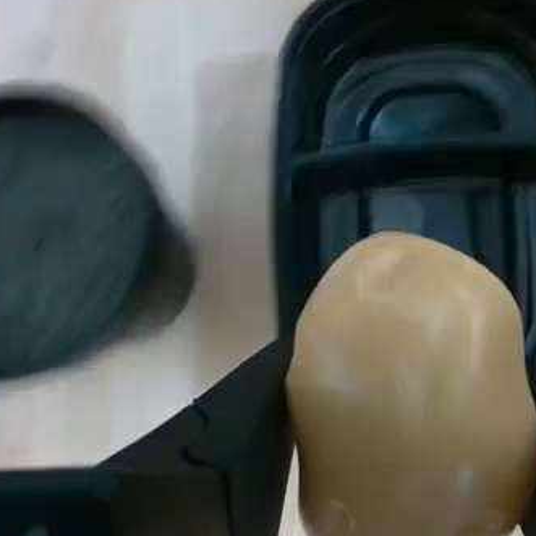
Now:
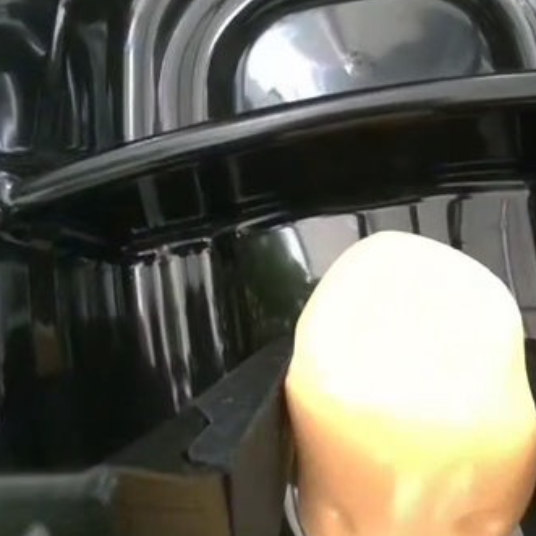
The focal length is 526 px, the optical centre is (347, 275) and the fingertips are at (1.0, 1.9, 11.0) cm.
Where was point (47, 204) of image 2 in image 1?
[300, 167]
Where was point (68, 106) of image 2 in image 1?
[309, 127]
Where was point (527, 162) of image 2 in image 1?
[499, 167]
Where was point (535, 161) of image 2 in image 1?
[504, 166]
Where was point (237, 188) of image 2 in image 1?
[367, 170]
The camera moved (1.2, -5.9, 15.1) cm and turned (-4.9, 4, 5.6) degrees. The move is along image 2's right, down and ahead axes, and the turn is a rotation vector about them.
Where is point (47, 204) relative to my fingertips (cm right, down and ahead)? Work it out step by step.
In image 1: (300, 167)
Lens distortion: small
Corrected for the turn = (300, 167) rotated by (4.9, -4, -5.6) degrees = (248, 125)
Parallax in x = 248 − 47 = 201 px
Pixels from centre = 248 − 347 = -99 px
Depth = (focal length × move right − pixels from centre × move ahead) / parallax = (526 × 1.2 − (-99) × 15.1) / 201 = (631.2 − (-1494.9)) / 201 = 2126.1 / 201 = 10.6 cm
Right of the camera = (x − centre x) × depth / focal length = (47 − 347) × 10.6 / 526 = -6.0 cm
Down from the camera = (y − centre y) × depth / focal length = (204 − 275) × 10.6 / 526 = -1.4 cm
Offset = (right, down, depth) − fingertips = (-6.0, -1.4, 10.6) − (1.0, 1.9, 11.0) = (-7.0, -3.3, -0.4) cm
Between the fingers? no
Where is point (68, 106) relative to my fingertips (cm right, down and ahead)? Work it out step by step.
In image 1: (309, 127)
Lens distortion: small
Corrected for the turn = (309, 127) rotated by (4.9, -4, -5.6) degrees = (253, 82)
Parallax in x = 253 − 68 = 185 px
Pixels from centre = 253 − 347 = -94 px
Depth = (focal length × move right − pixels from centre × move ahead) / parallax = (526 × 1.2 − (-94) × 15.1) / 185 = (631.2 − (-1419.4)) / 185 = 2050.6 / 185 = 11.1 cm
Right of the camera = (x − centre x) × depth / focal length = (68 − 347) × 11.1 / 526 = -5.9 cm
Down from the camera = (y − centre y) × depth / focal length = (106 − 275) × 11.1 / 526 = -3.6 cm
Offset = (right, down, depth) − fingertips = (-5.9, -3.6, 11.1) − (1.0, 1.9, 11.0) = (-6.9, -5.5, 0.1) cm
Between the fingers? no
